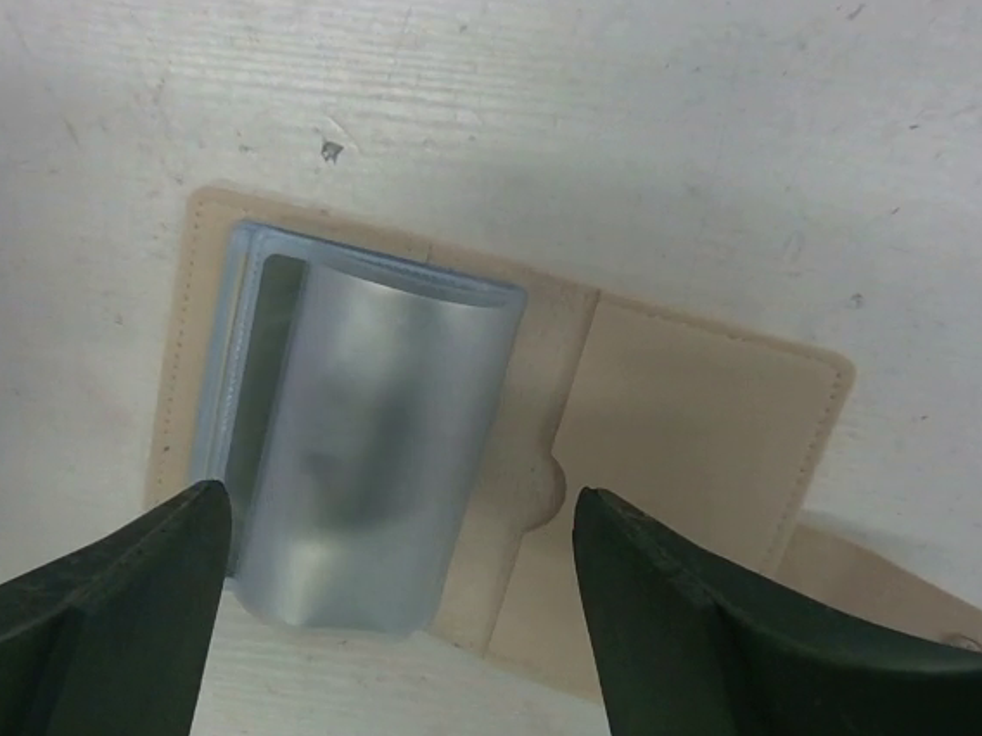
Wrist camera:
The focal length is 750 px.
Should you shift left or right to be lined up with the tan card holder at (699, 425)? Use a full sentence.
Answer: To grasp the tan card holder at (699, 425), the jaws have to slide right.
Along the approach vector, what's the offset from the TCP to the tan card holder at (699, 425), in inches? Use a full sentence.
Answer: The gripper's remaining advance to be level with the tan card holder at (699, 425) is 1.5 in.
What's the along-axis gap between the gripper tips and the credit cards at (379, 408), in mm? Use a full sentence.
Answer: Counting only the direction the gripper points, the credit cards at (379, 408) is ahead of the jaw tips by 40 mm.
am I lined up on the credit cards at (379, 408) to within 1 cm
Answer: No.
